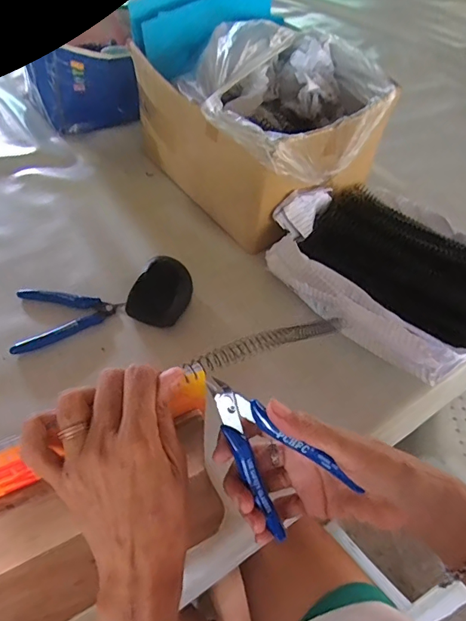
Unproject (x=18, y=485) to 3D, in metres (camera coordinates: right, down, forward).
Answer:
(-0.135, 0.110, 0.281)

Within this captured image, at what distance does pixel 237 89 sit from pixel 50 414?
490mm

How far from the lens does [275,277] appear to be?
21.20 inches

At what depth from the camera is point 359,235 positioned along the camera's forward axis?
0.54m

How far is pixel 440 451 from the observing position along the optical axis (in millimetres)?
707

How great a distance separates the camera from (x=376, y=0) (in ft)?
3.92

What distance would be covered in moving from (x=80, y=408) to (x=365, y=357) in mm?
306

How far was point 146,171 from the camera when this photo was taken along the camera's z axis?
2.175ft

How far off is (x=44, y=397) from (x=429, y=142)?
2.290 feet

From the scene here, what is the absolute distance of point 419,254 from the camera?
527mm

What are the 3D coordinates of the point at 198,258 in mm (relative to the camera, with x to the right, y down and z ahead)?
(-44, -65, 565)

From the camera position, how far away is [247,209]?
540mm

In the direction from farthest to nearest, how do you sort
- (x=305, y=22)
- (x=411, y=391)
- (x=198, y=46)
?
(x=305, y=22) → (x=198, y=46) → (x=411, y=391)

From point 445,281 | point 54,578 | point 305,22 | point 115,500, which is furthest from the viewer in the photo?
point 305,22

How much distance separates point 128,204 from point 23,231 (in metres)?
0.14

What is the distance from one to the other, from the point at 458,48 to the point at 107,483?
1.12 m

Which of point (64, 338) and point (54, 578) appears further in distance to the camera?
point (64, 338)

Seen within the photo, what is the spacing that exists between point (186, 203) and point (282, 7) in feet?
2.52

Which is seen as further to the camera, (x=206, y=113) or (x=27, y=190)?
(x=27, y=190)

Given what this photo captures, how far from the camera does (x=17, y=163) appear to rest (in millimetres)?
644

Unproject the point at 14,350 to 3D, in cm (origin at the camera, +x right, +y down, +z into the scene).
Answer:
(-22.8, 4.1, 46.8)

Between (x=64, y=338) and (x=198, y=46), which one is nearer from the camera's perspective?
(x=64, y=338)

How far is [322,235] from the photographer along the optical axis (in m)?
0.55
